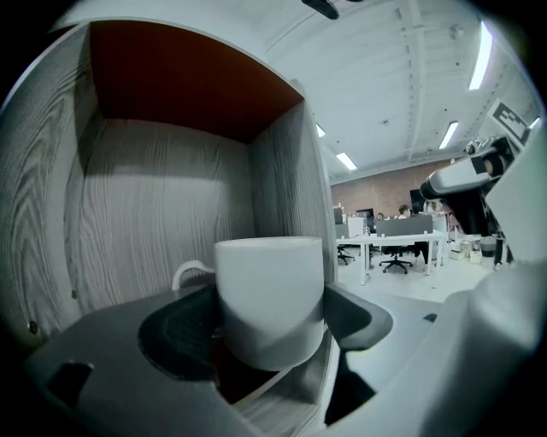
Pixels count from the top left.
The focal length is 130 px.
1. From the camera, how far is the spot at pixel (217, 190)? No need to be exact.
178 millimetres
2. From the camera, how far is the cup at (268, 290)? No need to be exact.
74 millimetres
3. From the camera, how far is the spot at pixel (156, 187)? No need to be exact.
122 millimetres
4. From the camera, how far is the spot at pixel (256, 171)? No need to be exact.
210 millimetres
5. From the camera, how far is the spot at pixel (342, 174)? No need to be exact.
4866 millimetres
